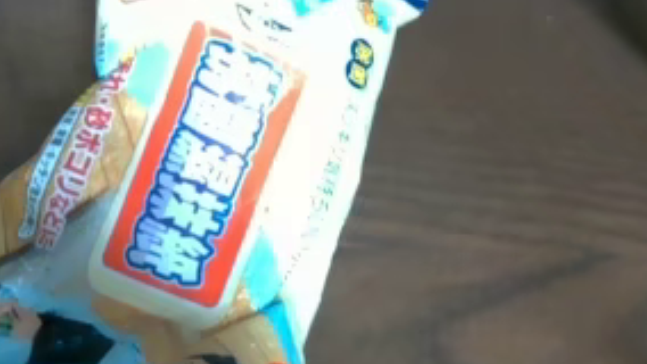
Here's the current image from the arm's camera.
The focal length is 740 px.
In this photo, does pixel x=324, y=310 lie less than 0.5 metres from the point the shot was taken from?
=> Yes
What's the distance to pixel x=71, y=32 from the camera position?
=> 0.283 metres
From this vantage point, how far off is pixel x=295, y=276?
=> 0.237 metres
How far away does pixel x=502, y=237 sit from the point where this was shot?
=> 0.308 metres
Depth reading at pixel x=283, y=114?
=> 0.242 metres
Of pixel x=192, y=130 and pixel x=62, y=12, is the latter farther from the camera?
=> Yes
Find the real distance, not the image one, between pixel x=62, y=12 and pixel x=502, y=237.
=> 0.198 metres
